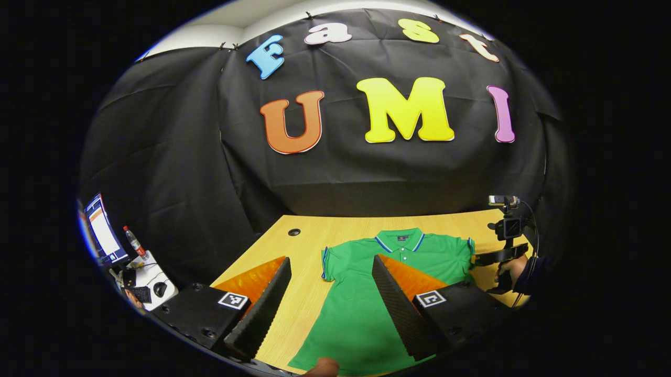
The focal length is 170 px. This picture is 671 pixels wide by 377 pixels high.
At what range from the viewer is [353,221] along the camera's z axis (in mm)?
726

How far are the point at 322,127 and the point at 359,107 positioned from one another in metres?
0.179

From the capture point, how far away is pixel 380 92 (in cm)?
53.7

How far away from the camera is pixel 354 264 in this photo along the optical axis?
47.4 centimetres

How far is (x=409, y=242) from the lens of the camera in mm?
514

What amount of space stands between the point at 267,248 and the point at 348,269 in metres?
0.337

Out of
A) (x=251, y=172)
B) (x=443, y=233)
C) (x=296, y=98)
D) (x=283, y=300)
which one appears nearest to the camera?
(x=283, y=300)

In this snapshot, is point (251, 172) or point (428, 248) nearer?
point (428, 248)

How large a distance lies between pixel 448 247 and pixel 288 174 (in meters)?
0.736

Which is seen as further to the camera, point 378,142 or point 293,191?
point 293,191

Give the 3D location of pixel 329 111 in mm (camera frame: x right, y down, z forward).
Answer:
(-20, -374, 615)

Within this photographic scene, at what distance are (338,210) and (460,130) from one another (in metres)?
0.681

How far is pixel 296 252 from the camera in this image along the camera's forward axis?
564 millimetres

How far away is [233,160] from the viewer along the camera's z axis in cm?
73.9

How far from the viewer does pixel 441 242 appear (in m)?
0.469

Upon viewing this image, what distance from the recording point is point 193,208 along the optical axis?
58.7 cm

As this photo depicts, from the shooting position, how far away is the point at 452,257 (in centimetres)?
38.9

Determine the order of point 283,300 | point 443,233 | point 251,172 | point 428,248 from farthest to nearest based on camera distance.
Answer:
1. point 251,172
2. point 443,233
3. point 428,248
4. point 283,300

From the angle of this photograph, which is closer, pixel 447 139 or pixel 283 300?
pixel 283 300

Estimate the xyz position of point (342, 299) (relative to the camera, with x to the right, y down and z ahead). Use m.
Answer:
(0.020, 0.310, 0.345)

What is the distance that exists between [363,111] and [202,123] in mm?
763

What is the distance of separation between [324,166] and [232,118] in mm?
558

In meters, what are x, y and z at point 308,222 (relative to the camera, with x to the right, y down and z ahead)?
(-0.120, 0.163, 0.761)
